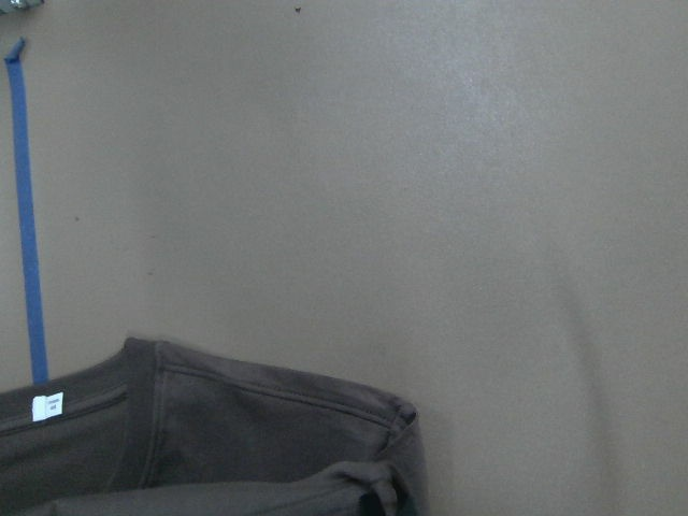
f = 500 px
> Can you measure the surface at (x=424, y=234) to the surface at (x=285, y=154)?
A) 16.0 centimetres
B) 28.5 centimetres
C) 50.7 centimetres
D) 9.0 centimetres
D
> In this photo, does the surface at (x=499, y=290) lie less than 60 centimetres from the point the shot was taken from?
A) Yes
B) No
A
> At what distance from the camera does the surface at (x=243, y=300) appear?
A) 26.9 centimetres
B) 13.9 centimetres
A
